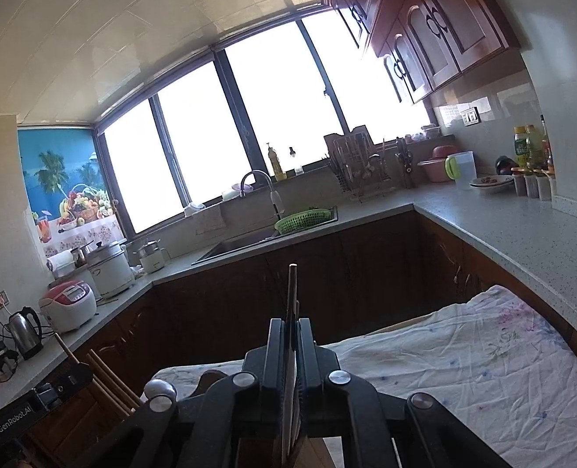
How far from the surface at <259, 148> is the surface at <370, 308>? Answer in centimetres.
130

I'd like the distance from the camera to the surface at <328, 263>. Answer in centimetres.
121

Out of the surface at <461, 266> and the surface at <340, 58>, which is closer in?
surface at <461, 266>

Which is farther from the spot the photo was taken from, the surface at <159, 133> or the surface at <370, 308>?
surface at <159, 133>

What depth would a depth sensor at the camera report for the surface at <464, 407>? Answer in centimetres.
22

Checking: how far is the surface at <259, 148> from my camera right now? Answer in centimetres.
185

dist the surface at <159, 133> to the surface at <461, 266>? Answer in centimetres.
220

